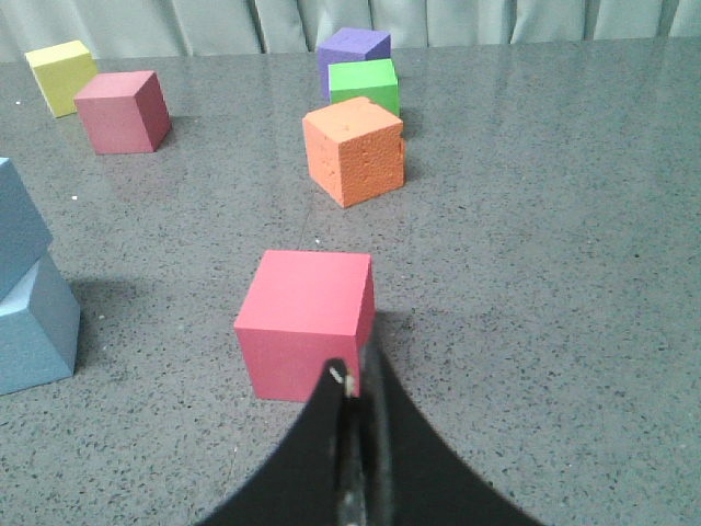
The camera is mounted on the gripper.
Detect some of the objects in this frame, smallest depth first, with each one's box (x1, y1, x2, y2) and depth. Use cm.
1. pink cube: [233, 250, 375, 401]; 27.3 cm
2. blue cube: [0, 254, 80, 395]; 30.5 cm
3. orange cube: [302, 98, 404, 207]; 41.3 cm
4. green cube: [329, 58, 400, 116]; 49.0 cm
5. pink cube: [74, 71, 171, 155]; 51.5 cm
6. purple cube: [318, 27, 391, 101]; 56.7 cm
7. yellow cube: [25, 41, 97, 117]; 60.6 cm

